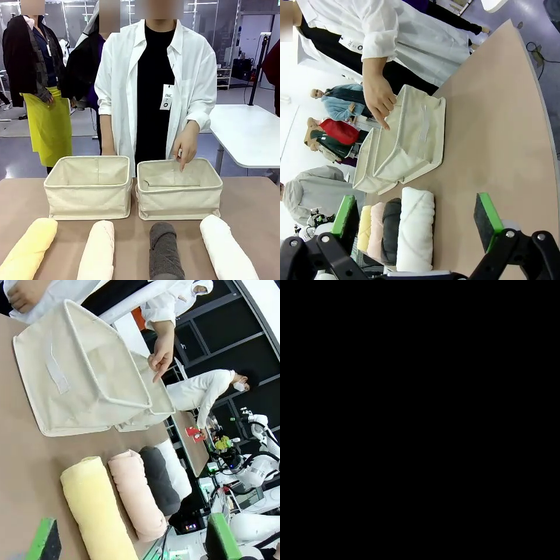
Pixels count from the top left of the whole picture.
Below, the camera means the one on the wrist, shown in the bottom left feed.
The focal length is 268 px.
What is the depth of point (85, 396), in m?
0.423
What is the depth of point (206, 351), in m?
4.571
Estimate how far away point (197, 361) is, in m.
4.698
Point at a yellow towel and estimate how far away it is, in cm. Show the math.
Location: (100, 520)
Opposite edges: (79, 529), (120, 513)
Apparent size = sqrt((120 - 79)**2 + (529 - 513)**2) = 44 px
Physical size ~ 7.4 cm
Depth = focal length * physical size / apparent size = 268 * 7.4 / 44 = 45.1 cm
